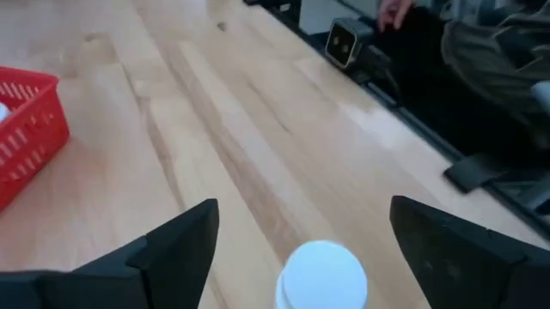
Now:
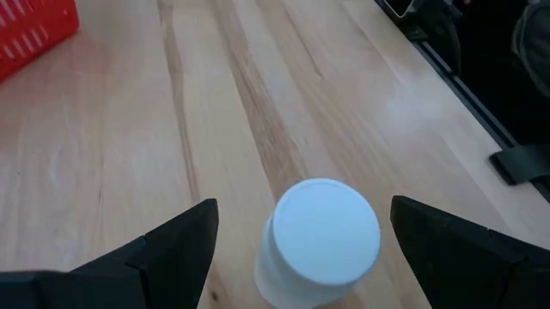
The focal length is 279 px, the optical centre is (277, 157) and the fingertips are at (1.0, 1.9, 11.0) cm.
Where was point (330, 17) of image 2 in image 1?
[286, 78]
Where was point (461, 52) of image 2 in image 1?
[399, 89]
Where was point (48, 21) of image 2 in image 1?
[45, 140]
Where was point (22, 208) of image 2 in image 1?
out of view
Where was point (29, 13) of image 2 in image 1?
[30, 139]
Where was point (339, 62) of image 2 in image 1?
[302, 116]
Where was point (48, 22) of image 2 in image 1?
[45, 141]
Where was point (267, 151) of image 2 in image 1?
[260, 213]
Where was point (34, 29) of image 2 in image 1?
[35, 150]
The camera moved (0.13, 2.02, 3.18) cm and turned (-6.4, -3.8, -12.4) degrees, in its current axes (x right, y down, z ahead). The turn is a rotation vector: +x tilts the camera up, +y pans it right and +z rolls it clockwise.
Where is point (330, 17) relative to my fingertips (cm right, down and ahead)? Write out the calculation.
In image 1: (286, 78)
Lens distortion: small
Corrected for the turn = (286, 78) rotated by (6.4, 3.8, 12.4) degrees = (326, 49)
Parallax in y = 49 - 17 = 32 px
Pixels from centre = 49 - 157 = -108 px
Depth = (focal length × move down - pixels from centre × move ahead) / parallax = (279 × 2.02 - (-108) × 3.18) / 32 = (563.58 - (-343.44)) / 32 = 907.02 / 32 = 28.3 cm
Right of the camera ≈ 5.4 cm
Down from the camera ≈ -14.4 cm
From the fingertips = (right, down, depth) - fingertips = (5.4, -14.4, 28.3) - (1.0, 1.9, 11.0) = (4.4, -16.3, 17.3) cm
Is that point where the fingertips would close? no
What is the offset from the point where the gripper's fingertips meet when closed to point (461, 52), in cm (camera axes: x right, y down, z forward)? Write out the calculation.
In image 1: (399, 89)
Lens distortion: small
Corrected for the turn = (399, 89) rotated by (6.4, 3.8, 12.4) degrees = (442, 84)
Parallax in y = 84 - 52 = 32 px
Pixels from centre = 84 - 157 = -73 px
Depth = (focal length × move down - pixels from centre × move ahead) / parallax = (279 × 2.02 - (-73) × 3.18) / 32 = (563.58 - (-232.14)) / 32 = 795.72 / 32 = 24.9 cm
Right of the camera ≈ 16.6 cm
Down from the camera ≈ -9.5 cm
From the fingertips = (right, down, depth) - fingertips = (16.6, -9.5, 24.9) - (1.0, 1.9, 11.0) = (15.6, -11.4, 13.9) cm
Is that point where the fingertips would close? no
